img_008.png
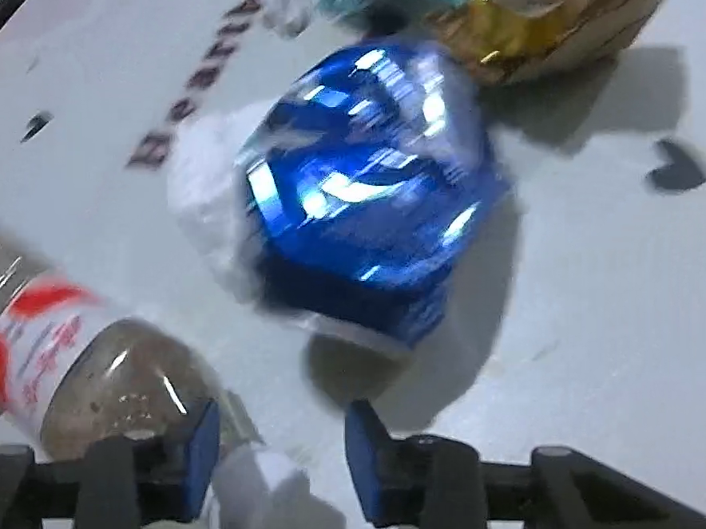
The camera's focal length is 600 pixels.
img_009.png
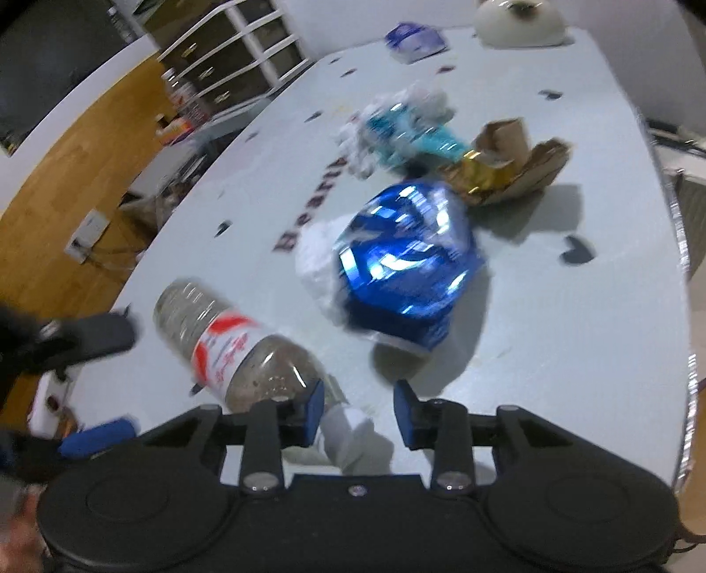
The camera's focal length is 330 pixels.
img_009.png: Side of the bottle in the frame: left.
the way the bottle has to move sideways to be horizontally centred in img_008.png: right.
